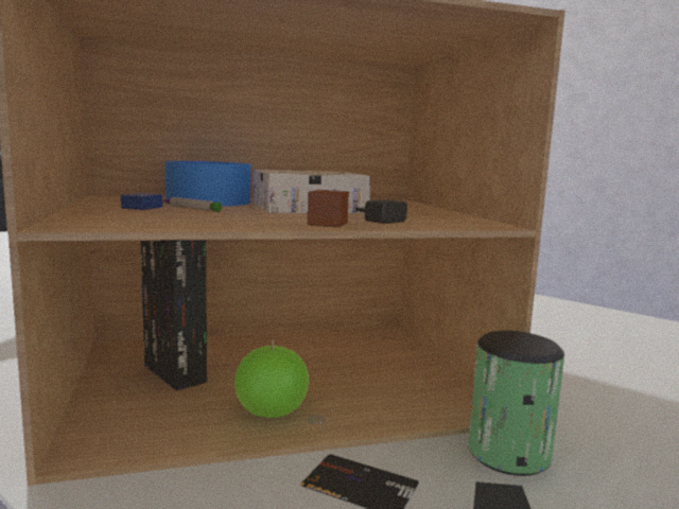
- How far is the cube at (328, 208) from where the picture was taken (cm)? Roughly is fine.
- 49 centimetres.
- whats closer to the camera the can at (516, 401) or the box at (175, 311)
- The can.
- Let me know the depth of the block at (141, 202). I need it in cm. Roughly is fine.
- 56 centimetres.
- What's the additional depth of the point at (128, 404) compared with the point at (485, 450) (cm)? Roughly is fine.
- 8 centimetres.
